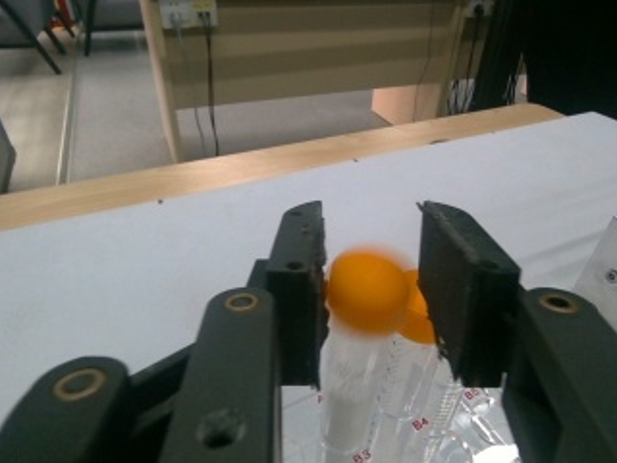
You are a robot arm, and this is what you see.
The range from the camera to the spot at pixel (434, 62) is 6 feet.
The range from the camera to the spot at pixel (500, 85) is 5 feet.
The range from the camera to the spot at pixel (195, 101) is 5 feet.
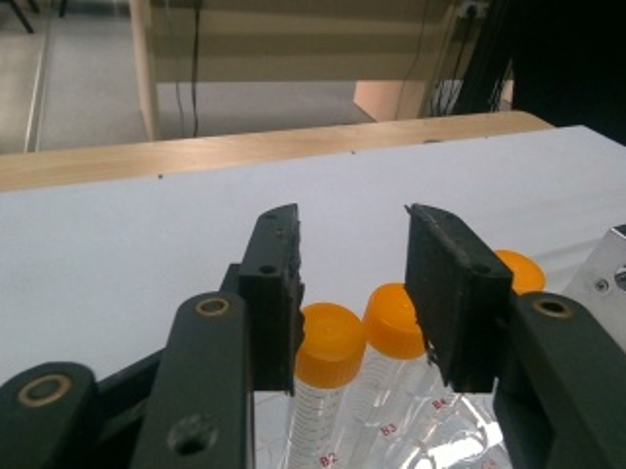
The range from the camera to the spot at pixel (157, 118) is 5 feet.
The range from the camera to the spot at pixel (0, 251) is 1 foot.
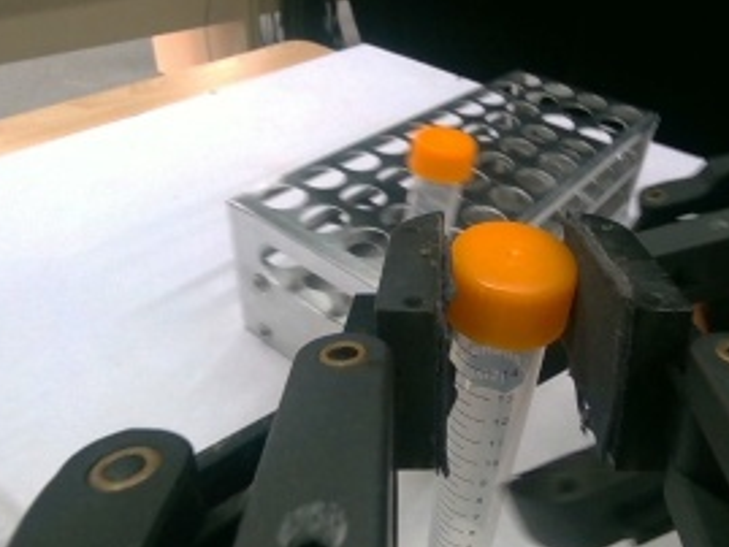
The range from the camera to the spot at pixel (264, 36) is 6 feet.
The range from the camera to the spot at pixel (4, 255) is 1 foot.
